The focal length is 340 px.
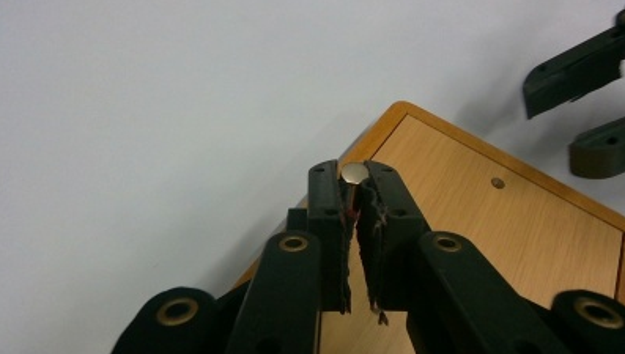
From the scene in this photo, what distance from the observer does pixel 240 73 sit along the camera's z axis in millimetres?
202

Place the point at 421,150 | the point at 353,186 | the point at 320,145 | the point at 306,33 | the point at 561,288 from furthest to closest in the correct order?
the point at 306,33 → the point at 320,145 → the point at 421,150 → the point at 561,288 → the point at 353,186

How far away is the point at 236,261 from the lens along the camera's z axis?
13.7 cm

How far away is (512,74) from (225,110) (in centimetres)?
18.6

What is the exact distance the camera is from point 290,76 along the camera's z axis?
0.204 m

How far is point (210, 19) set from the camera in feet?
0.756

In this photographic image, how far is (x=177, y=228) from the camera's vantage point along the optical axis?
142 millimetres

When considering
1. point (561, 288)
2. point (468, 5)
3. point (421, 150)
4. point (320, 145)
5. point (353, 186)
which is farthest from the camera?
point (468, 5)

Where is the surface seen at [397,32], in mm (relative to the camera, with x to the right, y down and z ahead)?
(60, -102, 241)

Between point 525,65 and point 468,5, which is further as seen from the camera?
point 468,5

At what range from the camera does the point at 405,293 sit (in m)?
0.072

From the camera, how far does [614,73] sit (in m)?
0.144

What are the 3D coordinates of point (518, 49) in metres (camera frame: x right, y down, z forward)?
(0.148, -0.091, 0.242)

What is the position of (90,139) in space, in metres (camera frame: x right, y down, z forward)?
(-0.107, -0.018, 0.165)

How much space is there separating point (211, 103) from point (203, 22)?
0.252 ft

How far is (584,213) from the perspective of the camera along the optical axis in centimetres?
13.8

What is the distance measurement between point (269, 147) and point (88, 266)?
3.57 inches

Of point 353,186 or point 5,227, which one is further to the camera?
point 5,227

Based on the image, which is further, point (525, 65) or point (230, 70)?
point (525, 65)

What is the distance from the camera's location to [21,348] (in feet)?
0.374

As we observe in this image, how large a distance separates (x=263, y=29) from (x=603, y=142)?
0.196 meters

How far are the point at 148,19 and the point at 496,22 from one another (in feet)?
0.829

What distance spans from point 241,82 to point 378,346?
15.4 cm
